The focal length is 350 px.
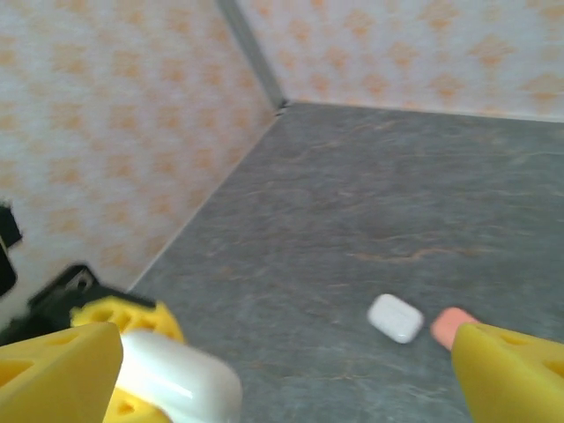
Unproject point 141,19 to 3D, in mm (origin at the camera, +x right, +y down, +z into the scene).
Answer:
(-267, -350, 633)

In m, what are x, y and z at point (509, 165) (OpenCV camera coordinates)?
(0.320, -0.062, 0.487)

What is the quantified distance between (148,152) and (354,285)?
19.56 inches

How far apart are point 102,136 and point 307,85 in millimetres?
458

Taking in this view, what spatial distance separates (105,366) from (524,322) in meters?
0.416

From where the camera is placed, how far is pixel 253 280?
554mm

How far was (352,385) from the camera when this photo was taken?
15.60 inches

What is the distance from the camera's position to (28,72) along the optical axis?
537 millimetres

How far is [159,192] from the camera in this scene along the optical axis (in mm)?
748

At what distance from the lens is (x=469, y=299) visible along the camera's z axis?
40.1 cm

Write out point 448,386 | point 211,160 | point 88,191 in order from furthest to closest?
1. point 211,160
2. point 88,191
3. point 448,386

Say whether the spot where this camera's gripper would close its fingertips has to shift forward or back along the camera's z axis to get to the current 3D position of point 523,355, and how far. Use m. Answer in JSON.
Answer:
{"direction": "back", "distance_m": 0.023}

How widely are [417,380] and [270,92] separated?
723mm

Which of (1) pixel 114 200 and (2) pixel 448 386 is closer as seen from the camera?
(2) pixel 448 386

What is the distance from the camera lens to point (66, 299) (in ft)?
0.583

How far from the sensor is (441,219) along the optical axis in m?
0.479

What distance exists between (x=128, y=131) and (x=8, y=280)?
1.876 feet

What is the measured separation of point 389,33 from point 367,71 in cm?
9.7

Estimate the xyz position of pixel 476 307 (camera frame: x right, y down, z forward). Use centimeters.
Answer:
(21.9, 11.3, 39.3)

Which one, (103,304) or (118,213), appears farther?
(118,213)

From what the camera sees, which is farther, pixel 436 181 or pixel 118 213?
pixel 118 213

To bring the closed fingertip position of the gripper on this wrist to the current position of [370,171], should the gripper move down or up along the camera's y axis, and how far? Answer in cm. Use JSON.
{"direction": "up", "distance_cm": 9.9}

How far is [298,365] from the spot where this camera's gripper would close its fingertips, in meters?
0.383

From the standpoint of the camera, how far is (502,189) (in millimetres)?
468

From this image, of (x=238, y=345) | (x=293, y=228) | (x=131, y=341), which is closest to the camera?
(x=131, y=341)

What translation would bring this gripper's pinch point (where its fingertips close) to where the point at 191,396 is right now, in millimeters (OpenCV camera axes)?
(-36, 35, 35)

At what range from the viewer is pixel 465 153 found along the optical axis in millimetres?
531
